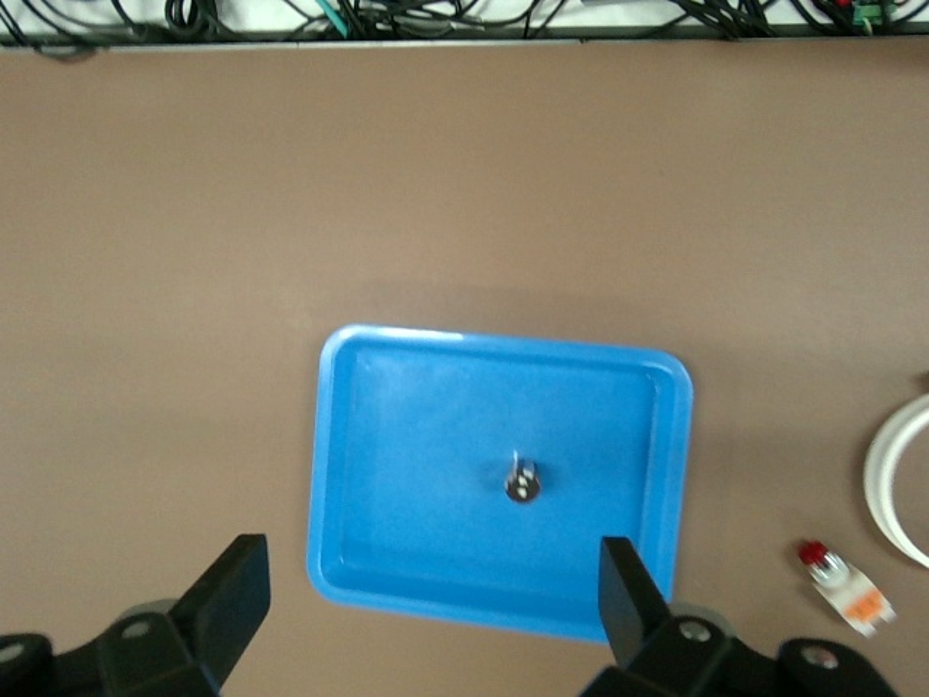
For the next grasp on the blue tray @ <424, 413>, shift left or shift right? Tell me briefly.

The blue tray @ <424, 413> is positioned to the gripper's left.

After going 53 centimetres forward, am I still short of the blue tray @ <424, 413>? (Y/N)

N.

